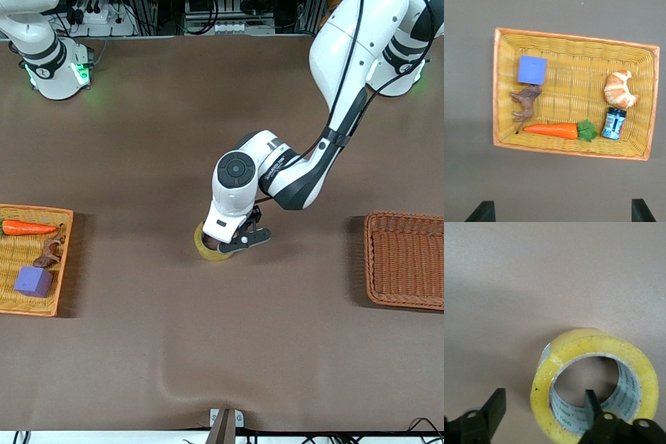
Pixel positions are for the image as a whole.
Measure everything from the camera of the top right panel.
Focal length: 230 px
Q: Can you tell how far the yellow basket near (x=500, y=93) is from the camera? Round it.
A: 56 cm
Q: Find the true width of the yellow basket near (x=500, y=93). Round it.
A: 40 cm
